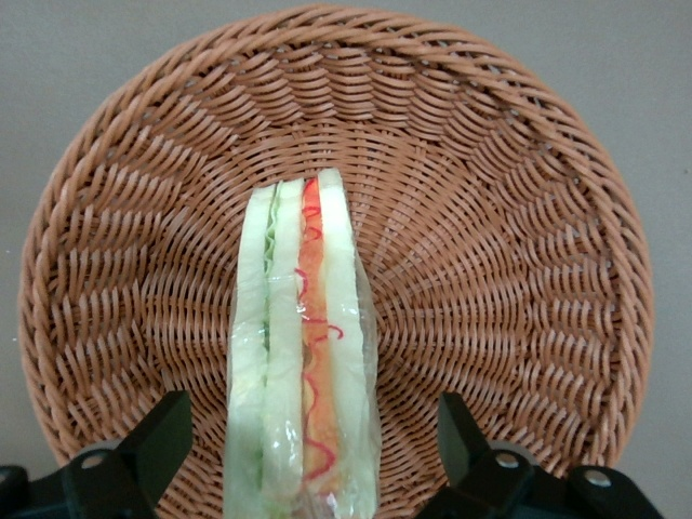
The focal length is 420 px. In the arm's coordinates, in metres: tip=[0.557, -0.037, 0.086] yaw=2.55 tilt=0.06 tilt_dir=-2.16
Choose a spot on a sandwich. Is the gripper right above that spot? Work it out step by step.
Sandwich: at (303, 357)
Going straight down, the gripper lands at: (317, 399)
Error right in the image ≈ -0.003 m
Error up in the image ≈ 0.022 m
Image right, in the arm's axes = (cos(yaw), sin(yaw)) = (cos(2.55), sin(2.55)) = (-0.830, 0.558)
Image up, in the arm's axes = (-sin(yaw), cos(yaw)) = (-0.558, -0.830)
Move = error right × image right + error up × image up = -0.003 × (-0.830, 0.558) + 0.022 × (-0.558, -0.830) = (-0.010, -0.020) m
New position = tip + move = (0.557, -0.037) + (-0.010, -0.020) = (0.547, -0.057) m
Length of the move = √((-0.010)² + (-0.020)²) = 0.022 m
Lined up (within 0.02 m)? 0.022 ≥ 0.02, so no
